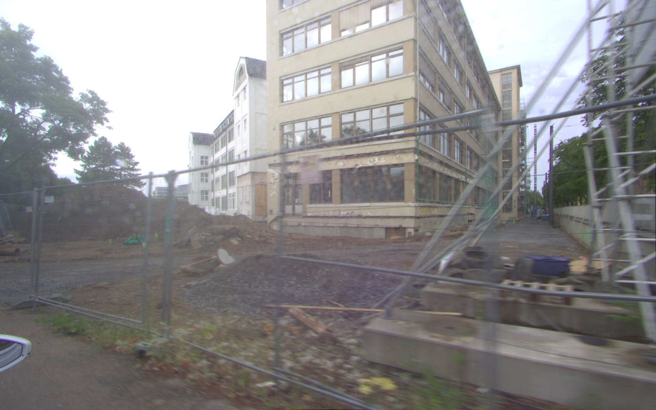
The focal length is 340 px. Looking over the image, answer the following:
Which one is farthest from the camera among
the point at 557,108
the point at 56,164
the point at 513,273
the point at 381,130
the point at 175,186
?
the point at 56,164

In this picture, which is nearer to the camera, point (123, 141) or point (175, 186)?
point (175, 186)

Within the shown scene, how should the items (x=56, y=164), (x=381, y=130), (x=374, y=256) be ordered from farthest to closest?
(x=56, y=164) → (x=374, y=256) → (x=381, y=130)

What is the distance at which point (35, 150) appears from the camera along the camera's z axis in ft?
63.6

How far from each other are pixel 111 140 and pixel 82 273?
8312 centimetres

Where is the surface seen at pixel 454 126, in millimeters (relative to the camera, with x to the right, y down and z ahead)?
(752, -485, 2006)

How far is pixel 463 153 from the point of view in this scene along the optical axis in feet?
123

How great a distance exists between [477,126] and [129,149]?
285ft

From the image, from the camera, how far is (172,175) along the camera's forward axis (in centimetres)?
384

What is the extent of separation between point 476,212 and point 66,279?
43841 millimetres

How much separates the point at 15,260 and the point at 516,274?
47.1ft

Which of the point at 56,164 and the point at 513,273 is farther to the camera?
the point at 56,164

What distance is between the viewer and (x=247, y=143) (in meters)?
41.6

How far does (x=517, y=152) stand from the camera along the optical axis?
6779 cm

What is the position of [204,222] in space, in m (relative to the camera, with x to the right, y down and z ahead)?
(-6.85, 0.60, 18.53)

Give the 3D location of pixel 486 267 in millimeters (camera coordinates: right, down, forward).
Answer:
(2581, 882, 5468)

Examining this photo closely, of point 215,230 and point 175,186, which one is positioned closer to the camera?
point 175,186

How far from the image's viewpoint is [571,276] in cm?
569

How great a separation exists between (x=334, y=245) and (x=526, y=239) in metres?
11.7

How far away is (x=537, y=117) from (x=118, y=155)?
85.5 meters

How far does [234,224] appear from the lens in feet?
61.0

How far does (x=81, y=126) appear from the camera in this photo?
1915cm

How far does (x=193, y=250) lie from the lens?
43.7 ft
